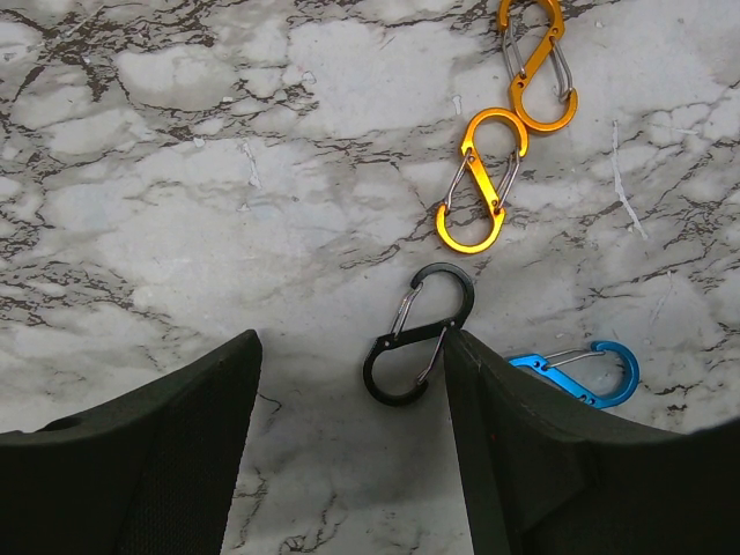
Question: After a pan to centre the blue clip at 540,363 that goes twice as far as needed, on which side of centre does the blue clip at 540,363 end up, left or right?
Answer: left

Question: To slide the black clip at 399,338 away from the blue clip at 540,363, which way do I push it, right or left, from the camera's view?
Answer: left

